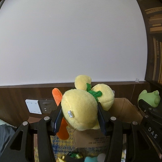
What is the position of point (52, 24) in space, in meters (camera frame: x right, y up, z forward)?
(-0.130, 0.265, 0.266)

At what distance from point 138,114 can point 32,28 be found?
587 mm

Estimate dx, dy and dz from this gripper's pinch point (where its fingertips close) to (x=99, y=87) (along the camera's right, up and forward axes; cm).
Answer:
(3.4, 2.9, 0.1)

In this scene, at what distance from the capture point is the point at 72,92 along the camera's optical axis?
0.101 meters

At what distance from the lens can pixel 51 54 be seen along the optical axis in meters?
0.315

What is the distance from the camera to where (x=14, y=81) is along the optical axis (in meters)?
0.335

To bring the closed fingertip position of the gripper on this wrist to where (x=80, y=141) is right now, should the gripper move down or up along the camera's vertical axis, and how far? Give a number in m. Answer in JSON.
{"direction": "down", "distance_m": 0.158}

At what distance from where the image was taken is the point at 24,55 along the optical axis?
30.0cm

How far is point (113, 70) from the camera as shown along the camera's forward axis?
351 millimetres

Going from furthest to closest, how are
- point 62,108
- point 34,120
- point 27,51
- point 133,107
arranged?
point 34,120 → point 27,51 → point 133,107 → point 62,108

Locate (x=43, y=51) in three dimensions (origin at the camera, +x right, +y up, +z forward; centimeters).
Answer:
(-17.4, 13.9, 30.6)

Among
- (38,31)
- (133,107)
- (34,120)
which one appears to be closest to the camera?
(133,107)

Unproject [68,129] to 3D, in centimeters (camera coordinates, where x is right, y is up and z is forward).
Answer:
(-5.9, -23.1, 31.2)

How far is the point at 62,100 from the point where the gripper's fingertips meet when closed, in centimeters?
4.3

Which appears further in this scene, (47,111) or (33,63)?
(47,111)

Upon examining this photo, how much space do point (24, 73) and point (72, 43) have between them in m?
0.288

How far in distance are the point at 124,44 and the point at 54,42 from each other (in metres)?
0.338

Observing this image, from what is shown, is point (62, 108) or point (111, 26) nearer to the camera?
point (62, 108)

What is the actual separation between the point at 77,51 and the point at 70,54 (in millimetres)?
31

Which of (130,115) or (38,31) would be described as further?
(38,31)

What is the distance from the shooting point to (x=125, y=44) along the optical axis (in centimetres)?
31.2

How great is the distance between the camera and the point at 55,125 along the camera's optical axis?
6.4 cm

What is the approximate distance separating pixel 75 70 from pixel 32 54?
229 millimetres

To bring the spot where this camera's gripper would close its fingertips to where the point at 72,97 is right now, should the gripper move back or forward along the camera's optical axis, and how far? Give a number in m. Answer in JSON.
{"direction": "back", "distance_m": 0.035}

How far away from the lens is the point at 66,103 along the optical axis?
9.0 cm

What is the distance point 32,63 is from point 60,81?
0.564ft

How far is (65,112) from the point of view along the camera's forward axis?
86 millimetres
